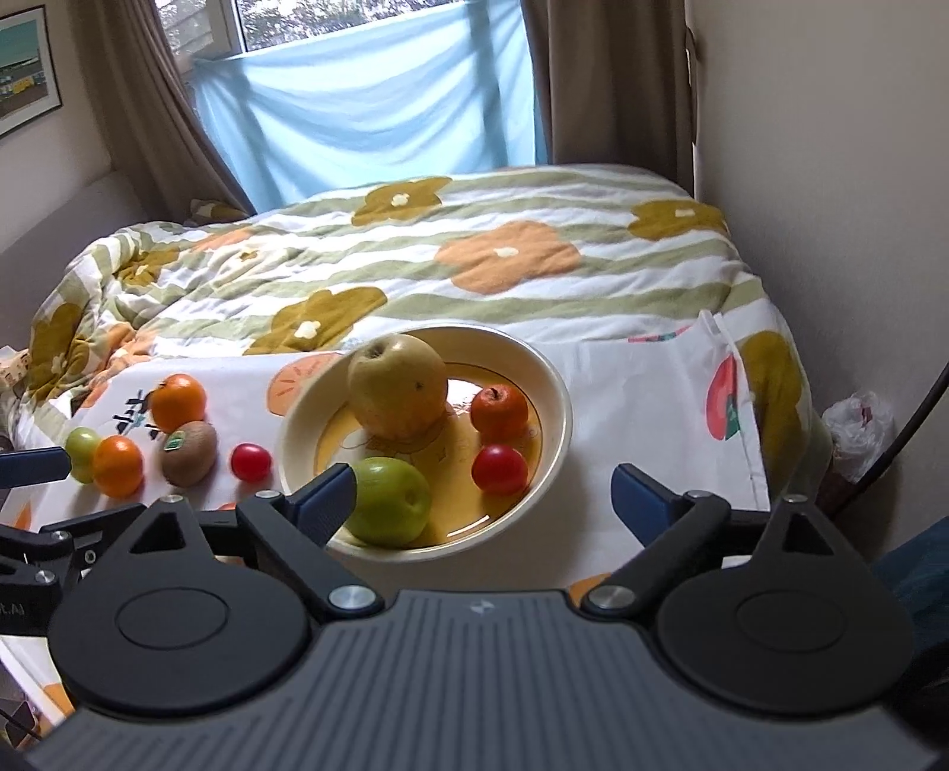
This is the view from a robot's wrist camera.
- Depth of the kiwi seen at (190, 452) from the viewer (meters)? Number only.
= 0.292
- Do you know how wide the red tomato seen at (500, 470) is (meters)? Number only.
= 0.033
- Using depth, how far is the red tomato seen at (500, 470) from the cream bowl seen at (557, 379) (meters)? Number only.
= 0.076
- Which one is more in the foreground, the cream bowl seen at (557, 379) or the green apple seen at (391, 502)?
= green apple
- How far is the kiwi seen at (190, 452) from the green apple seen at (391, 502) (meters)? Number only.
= 0.195
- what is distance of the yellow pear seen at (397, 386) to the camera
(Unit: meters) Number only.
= 0.280
